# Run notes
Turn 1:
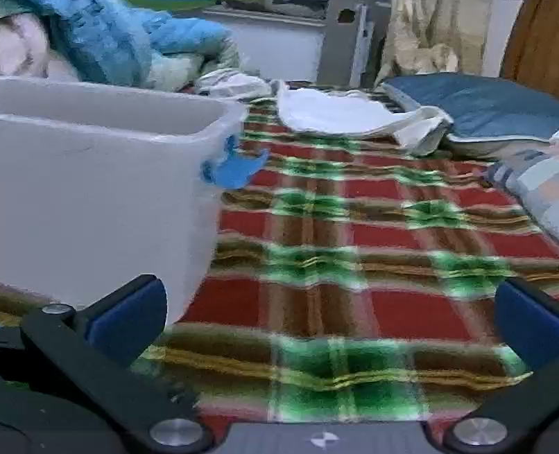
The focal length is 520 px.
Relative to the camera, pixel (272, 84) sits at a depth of 1.225 m.
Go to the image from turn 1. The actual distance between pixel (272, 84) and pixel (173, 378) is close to 1.020 m.
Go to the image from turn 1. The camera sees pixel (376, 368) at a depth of 0.334 m.
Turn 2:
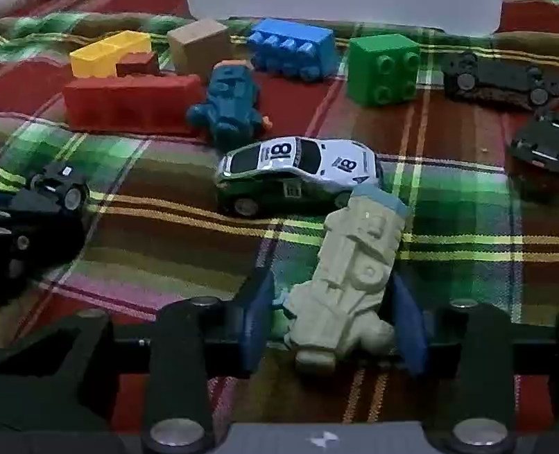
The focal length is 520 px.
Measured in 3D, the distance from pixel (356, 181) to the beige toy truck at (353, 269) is 0.043 m.
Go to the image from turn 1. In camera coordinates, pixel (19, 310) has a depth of 0.340 m.
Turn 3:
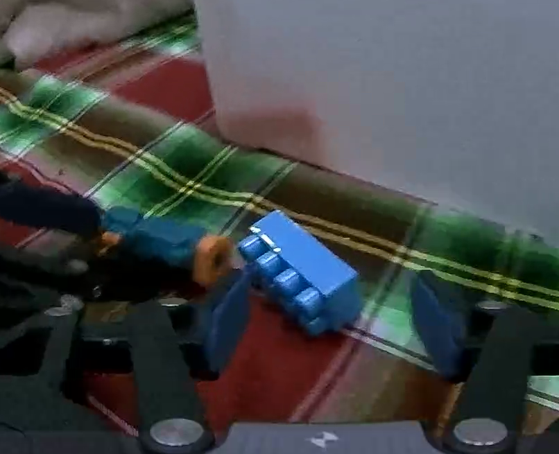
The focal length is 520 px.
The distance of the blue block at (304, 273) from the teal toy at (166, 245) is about 0.058 m.
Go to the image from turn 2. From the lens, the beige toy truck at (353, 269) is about 0.154 m away.
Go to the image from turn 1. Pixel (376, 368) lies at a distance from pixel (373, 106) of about 1.013 m.
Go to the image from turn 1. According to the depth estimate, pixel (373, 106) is 1.252 m from the camera.
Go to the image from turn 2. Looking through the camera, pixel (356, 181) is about 0.185 m away.
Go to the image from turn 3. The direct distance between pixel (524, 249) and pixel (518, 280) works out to 0.020 m.
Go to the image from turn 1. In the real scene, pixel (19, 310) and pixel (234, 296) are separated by 0.166 m, point to point.
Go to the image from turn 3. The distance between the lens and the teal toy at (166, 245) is 0.203 m.
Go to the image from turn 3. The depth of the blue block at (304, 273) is 0.182 m.
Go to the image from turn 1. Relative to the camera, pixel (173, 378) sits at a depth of 0.304 m.
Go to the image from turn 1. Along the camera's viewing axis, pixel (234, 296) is 0.402 m out.
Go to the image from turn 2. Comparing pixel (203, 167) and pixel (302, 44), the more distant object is pixel (302, 44).
